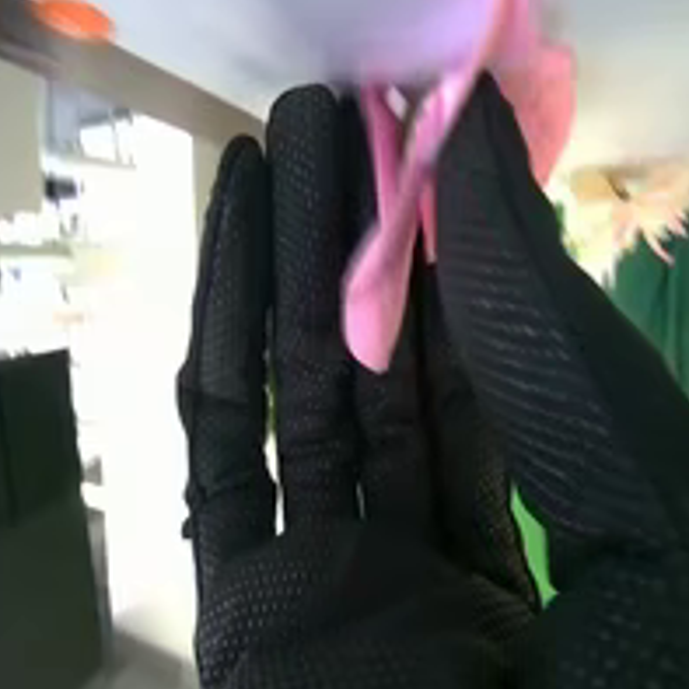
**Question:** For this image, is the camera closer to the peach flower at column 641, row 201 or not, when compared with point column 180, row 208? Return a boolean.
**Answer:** True

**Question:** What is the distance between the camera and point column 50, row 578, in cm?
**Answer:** 67.0 cm or so.

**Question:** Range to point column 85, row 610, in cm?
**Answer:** I'd estimate 72.4 cm.

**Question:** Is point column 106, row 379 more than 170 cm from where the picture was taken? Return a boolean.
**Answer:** True

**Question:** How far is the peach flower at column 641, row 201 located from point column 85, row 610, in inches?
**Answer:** Roughly 34.3 in.

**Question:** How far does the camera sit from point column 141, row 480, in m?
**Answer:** About 2.802 m from the camera.

